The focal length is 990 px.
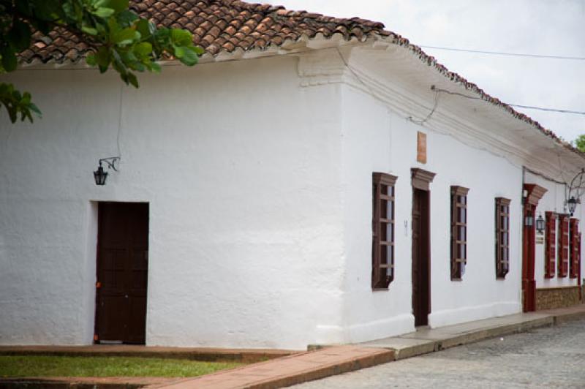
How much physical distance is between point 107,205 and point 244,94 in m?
2.35

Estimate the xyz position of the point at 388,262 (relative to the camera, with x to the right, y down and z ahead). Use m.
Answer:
(1.27, 0.91, 13.10)

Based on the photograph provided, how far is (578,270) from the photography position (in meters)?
25.5

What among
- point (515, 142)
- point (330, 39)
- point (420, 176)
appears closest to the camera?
point (330, 39)

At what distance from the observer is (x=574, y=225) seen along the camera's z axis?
985 inches

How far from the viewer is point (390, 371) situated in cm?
1016

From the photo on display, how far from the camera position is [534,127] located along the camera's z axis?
18.2 metres

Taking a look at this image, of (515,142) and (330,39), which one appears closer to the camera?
(330,39)

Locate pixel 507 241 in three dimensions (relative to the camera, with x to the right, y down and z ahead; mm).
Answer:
(4128, 907, 19031)

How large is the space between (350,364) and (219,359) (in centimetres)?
190

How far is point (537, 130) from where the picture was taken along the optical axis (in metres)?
18.5

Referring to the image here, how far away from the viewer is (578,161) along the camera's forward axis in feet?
76.2

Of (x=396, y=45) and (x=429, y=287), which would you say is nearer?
(x=396, y=45)

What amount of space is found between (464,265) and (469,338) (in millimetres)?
2635

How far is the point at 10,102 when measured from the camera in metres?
8.09

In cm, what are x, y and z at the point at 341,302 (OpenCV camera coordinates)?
(57, 126, 1154)

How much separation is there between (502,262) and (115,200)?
8.79m

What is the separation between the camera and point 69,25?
682 centimetres

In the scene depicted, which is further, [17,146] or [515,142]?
[515,142]

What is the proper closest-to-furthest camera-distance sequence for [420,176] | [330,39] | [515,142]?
[330,39], [420,176], [515,142]

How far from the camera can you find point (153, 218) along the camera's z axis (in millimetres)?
12320

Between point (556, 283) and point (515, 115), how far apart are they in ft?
25.1

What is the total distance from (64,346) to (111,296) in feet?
2.86
